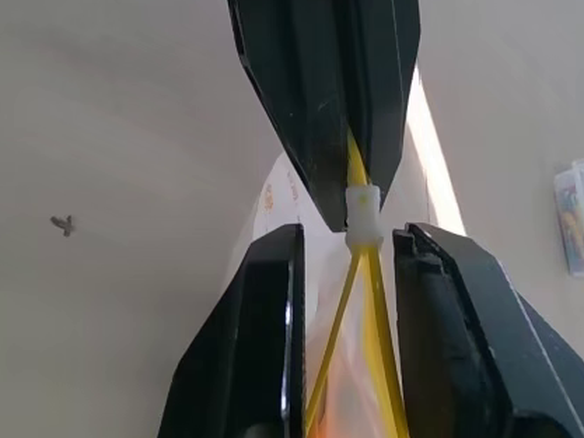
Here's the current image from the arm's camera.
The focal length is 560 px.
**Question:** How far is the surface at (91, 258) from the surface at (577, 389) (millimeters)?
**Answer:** about 175 mm

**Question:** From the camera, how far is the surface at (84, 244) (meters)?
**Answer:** about 0.201 m

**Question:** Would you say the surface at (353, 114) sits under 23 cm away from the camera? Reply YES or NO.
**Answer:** YES

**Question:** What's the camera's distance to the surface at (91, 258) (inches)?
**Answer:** about 7.9 in

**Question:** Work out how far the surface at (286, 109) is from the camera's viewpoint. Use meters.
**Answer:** about 0.104 m

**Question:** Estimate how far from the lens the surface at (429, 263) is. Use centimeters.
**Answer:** about 7.7 cm

